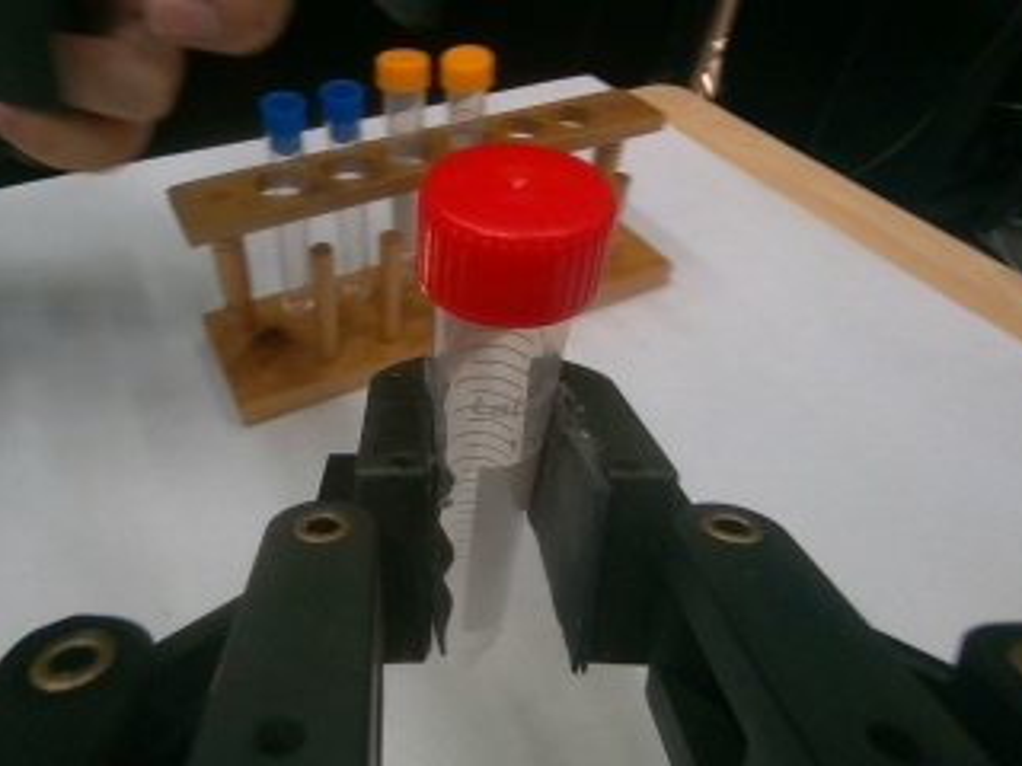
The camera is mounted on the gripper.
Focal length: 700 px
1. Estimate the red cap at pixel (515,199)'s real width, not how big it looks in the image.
1.6 centimetres
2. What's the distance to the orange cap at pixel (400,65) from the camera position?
27.7 centimetres
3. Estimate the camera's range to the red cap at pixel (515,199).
5.9 centimetres
